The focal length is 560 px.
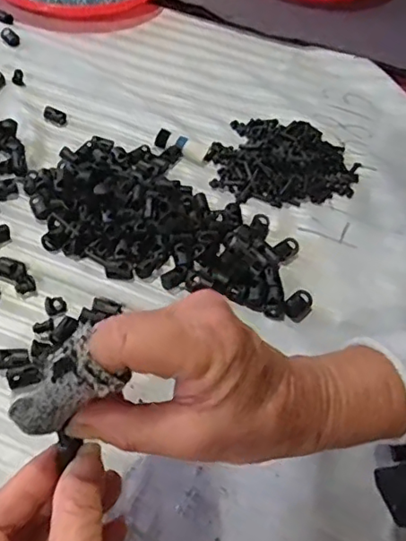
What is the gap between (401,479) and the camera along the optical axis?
0.304 meters

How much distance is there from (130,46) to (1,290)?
0.341m

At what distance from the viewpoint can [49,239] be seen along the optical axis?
403 mm

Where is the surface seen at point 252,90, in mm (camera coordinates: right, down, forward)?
(48, -180, 559)

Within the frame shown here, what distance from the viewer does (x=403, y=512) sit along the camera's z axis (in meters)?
0.300

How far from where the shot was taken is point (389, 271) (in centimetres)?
43.3

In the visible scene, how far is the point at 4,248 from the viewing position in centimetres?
39.4

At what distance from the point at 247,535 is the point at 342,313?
6.45 inches

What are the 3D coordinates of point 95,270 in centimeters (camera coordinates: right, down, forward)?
(-7.7, 0.0, 39.5)

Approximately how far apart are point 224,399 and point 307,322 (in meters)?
0.175

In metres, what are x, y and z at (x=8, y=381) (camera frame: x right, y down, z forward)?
(-0.119, 0.068, 0.337)

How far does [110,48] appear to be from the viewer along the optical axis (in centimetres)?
58.7

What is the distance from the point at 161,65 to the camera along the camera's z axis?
576 millimetres

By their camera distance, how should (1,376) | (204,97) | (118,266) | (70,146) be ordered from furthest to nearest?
(204,97)
(70,146)
(118,266)
(1,376)

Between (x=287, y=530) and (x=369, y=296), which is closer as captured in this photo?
(x=287, y=530)

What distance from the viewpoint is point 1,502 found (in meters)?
0.224

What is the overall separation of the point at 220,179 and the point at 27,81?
0.219m

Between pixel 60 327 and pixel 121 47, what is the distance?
0.362m

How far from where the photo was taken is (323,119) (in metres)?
0.540

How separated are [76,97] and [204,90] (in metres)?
0.126

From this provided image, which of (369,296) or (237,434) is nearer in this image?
(237,434)

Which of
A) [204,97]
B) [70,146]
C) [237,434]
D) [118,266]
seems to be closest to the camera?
[237,434]
